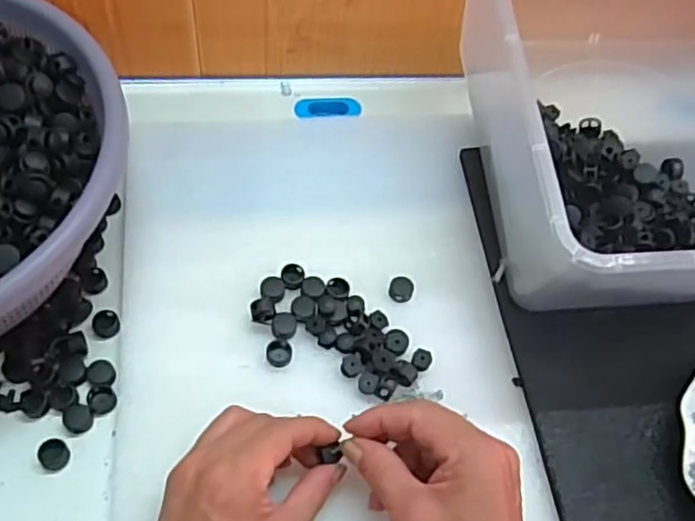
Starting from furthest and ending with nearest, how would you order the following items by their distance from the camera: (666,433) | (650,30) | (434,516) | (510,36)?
(650,30) > (666,433) > (510,36) > (434,516)

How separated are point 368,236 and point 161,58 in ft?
0.784

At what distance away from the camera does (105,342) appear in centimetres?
45.3

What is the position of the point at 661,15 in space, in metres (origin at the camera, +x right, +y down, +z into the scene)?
(0.279, -0.217, 0.603)

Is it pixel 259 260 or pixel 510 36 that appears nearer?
pixel 510 36

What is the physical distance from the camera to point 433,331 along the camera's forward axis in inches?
18.62

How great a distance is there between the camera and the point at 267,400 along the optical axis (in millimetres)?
434

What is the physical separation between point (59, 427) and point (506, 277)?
12.34 inches

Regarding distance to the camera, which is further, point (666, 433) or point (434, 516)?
point (666, 433)

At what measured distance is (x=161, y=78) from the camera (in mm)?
585

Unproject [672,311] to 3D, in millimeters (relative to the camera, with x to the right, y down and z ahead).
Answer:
(227, 36, 475)

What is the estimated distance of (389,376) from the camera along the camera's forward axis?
0.440 metres

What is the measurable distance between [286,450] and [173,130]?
0.940 ft

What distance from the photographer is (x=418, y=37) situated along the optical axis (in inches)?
22.67

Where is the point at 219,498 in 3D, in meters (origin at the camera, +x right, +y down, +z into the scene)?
(-0.064, 0.118, 0.337)

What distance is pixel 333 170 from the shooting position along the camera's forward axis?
535mm

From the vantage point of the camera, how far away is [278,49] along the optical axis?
0.579 metres

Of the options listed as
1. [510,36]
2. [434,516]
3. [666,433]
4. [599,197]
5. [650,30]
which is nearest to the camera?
[434,516]

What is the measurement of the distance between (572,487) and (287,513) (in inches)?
7.01

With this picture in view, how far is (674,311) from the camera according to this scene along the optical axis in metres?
0.474

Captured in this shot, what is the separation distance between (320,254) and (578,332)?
0.190m

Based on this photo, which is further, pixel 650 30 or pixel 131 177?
pixel 650 30

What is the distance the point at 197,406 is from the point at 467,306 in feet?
0.650
